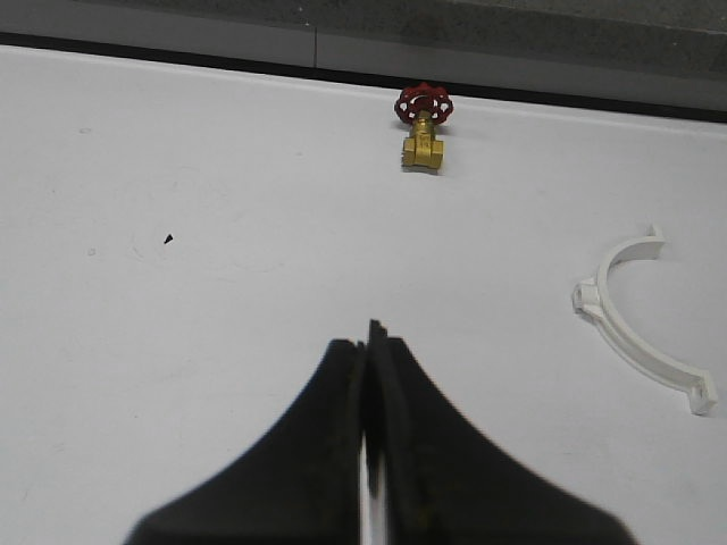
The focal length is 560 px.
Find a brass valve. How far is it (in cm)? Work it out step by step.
Pixel: (423, 107)
Opposite edges: (411, 165), (428, 85)
Apparent span = sqrt((428 - 411)**2 + (165 - 85)**2) = 82 px
Actual span ~ 7.3 cm
Depth = focal length * actual span / apparent span = 560 * 7.3 / 82 = 49.9 cm
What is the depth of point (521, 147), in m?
0.518
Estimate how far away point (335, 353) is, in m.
0.115
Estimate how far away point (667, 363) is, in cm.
35.6
